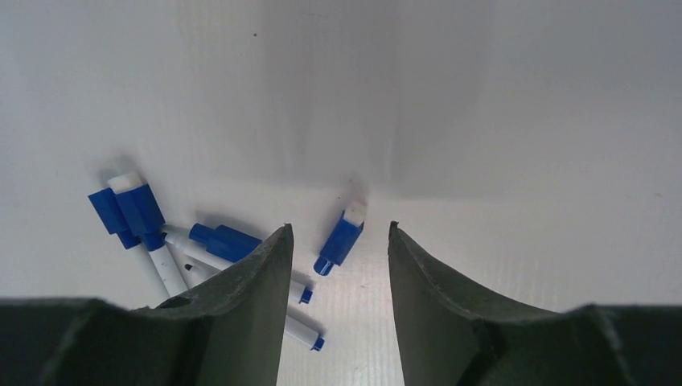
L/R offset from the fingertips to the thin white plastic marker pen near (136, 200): 10.3 cm to the left
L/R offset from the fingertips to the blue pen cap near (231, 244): 5.5 cm to the left
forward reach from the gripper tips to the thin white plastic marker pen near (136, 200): 2.6 cm
